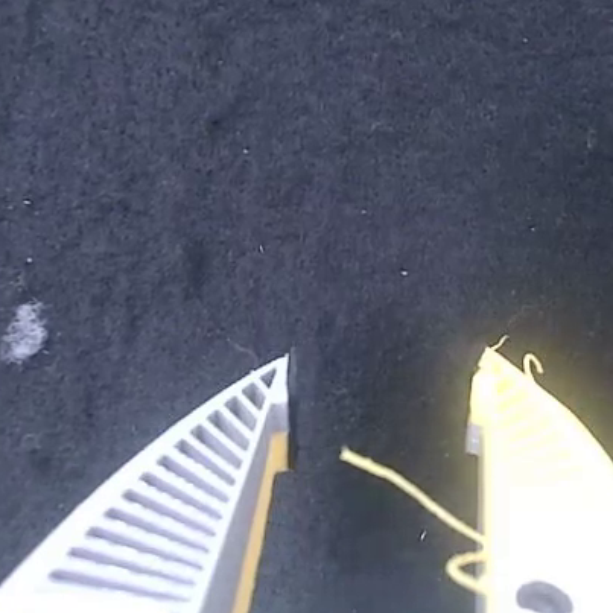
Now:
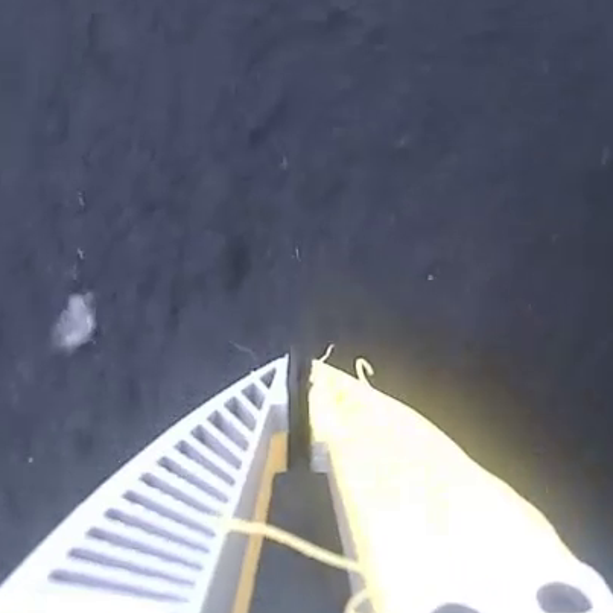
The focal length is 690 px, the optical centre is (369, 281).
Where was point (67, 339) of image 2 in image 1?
[17, 350]
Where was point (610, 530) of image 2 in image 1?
hidden
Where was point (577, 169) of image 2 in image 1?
[561, 154]
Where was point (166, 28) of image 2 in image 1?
[115, 11]
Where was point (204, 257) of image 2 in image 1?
[162, 261]
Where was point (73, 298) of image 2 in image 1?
[22, 309]
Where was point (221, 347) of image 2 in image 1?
[182, 358]
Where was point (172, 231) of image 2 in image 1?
[127, 234]
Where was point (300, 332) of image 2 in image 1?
[266, 339]
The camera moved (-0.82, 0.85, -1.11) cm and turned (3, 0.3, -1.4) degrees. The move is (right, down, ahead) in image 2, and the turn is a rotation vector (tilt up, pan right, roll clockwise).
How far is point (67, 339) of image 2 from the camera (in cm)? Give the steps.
Match in image 1: (17, 350)
Lens distortion: small
With the camera's turn undone = (17, 350) rotated by (-3, -0.3, 1.4) degrees = (8, 378)
Parallax in x = 8 - 67 = -59 px
Pixels from centre = 8 - 369 = -361 px
Depth = (focal length * move right - pixels from centre * move ahead) / parallax = (690 * (-0.82) - (-361) * (-1.11)) / (-59) = (-565.8 - 400.71) / (-59) = -966.51 / (-59) = 16.4 cm
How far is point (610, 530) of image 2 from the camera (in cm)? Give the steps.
Match in image 1: hidden, so can't triangulate
Depth: about 16.6 cm
